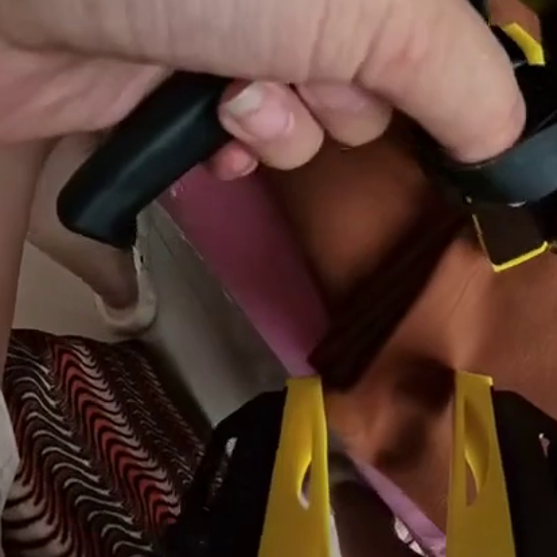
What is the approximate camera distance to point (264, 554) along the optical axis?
0.194ft

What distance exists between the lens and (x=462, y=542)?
2.02 inches

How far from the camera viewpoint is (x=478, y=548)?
0.049m

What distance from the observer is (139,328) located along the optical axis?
65.6 cm
